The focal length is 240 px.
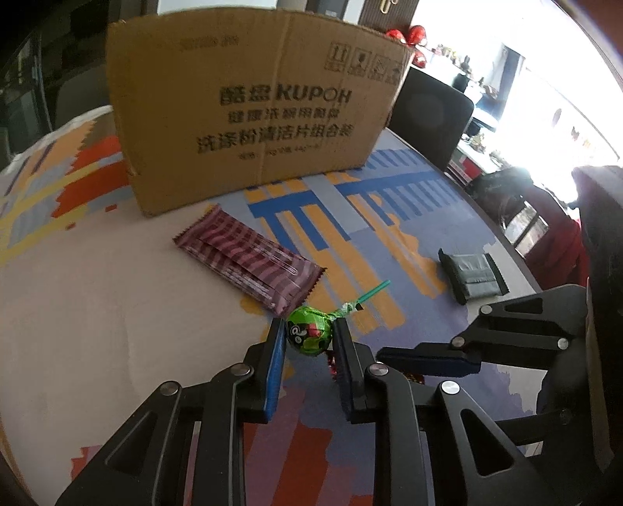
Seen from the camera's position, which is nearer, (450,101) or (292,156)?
(292,156)

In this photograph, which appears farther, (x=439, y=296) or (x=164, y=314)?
(x=439, y=296)

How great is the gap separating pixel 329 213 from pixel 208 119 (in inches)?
4.83

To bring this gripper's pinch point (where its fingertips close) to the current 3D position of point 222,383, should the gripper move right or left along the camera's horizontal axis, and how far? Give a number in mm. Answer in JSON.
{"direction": "left", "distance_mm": 29}

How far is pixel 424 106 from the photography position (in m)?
0.532

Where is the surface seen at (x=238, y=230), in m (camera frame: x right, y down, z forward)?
(-0.049, -0.024, 0.161)

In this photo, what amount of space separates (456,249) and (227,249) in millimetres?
216

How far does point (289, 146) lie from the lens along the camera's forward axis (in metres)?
0.177

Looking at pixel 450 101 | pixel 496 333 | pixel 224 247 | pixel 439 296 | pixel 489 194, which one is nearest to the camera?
pixel 496 333

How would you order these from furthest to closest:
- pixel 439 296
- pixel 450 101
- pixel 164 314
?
pixel 450 101 → pixel 439 296 → pixel 164 314

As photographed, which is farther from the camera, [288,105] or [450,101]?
[450,101]

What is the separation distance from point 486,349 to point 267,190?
0.199 m

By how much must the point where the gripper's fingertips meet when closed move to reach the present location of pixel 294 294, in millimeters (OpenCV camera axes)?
(-8, -16, 14)

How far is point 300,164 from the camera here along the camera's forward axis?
0.201 metres

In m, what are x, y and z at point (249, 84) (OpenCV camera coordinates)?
(-0.036, -0.112, 0.114)

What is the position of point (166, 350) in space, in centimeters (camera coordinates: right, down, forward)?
(-8.2, 4.9, 11.4)

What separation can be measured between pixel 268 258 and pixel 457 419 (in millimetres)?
134

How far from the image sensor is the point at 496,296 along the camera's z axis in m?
0.189

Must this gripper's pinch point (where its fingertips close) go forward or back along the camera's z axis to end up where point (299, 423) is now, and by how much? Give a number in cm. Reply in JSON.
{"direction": "back", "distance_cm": 2.2}

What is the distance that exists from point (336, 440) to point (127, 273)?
0.557 feet

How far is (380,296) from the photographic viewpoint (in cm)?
16.3

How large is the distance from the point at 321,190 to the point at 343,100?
0.086 m

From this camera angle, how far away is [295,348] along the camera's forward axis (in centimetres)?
11.6

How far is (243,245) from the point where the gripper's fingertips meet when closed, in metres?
0.068

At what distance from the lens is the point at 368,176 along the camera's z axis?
0.247 m

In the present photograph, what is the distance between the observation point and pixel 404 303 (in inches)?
6.46

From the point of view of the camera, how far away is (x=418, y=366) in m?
0.110
